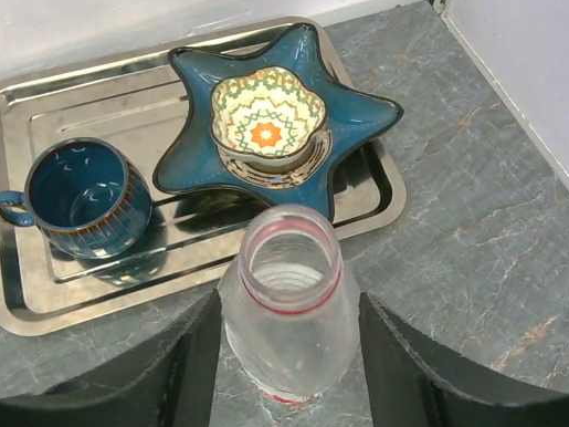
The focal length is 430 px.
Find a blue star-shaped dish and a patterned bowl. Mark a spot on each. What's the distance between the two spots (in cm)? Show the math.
Blue star-shaped dish: pixel (191, 166), depth ≈ 36.6 cm
Patterned bowl: pixel (267, 118), depth ≈ 38.4 cm
Offset in the image plane ≈ 7.8 cm
Depth offset = 38.4 - 36.6 = 1.8 cm
Distance = √(offset in the image plane² + depth offset²) = √(7.8² + 1.8²) = 8.0 cm
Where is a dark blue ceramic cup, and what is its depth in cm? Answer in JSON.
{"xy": [85, 196], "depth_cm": 36.0}
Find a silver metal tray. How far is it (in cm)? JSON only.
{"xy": [127, 100], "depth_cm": 42.1}
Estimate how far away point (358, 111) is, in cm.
37.3
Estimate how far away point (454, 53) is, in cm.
46.3
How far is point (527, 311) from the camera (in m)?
0.35
